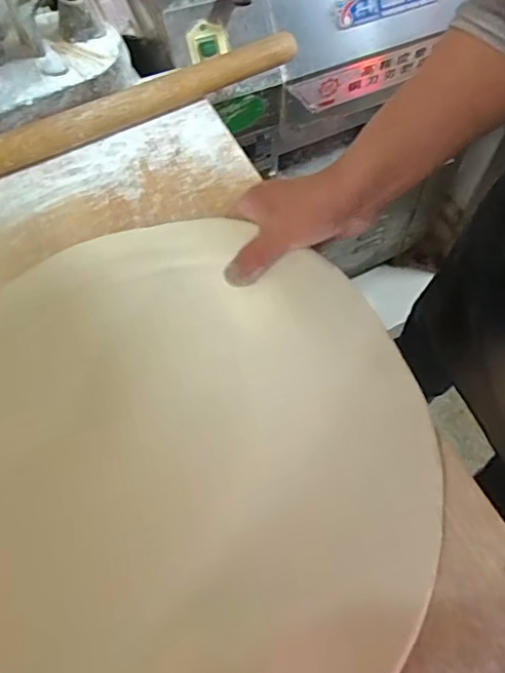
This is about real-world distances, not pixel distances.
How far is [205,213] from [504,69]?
292 mm

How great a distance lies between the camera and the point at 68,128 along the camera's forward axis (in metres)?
0.549

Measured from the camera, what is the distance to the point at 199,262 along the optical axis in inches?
19.80

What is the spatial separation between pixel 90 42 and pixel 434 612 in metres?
0.580

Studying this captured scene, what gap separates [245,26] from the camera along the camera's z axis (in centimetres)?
66.2

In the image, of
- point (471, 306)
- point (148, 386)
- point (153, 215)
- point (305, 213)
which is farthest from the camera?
point (471, 306)

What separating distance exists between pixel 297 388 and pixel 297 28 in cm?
48.5

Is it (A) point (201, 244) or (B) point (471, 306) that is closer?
(A) point (201, 244)

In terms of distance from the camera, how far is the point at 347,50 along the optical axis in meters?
0.724

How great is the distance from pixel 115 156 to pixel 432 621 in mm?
463

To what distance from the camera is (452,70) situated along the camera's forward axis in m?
0.382

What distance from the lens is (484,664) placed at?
406 mm

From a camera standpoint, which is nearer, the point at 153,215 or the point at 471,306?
the point at 153,215

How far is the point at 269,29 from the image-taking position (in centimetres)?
67.6

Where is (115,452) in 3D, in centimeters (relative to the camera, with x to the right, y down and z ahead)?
(-9.9, 7.6, 47.7)

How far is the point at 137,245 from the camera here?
51.6 centimetres

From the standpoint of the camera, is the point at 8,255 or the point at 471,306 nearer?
the point at 8,255

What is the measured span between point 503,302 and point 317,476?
0.983 feet

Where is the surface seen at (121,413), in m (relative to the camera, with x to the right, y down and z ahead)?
(-0.098, 0.049, 0.483)

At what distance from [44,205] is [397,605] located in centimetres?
42.9

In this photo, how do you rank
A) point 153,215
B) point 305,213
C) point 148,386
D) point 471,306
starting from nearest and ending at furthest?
point 305,213 < point 148,386 < point 153,215 < point 471,306

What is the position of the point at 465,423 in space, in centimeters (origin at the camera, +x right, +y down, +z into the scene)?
(47.3, 16.9, 133.3)

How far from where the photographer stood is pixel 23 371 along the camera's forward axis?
483mm
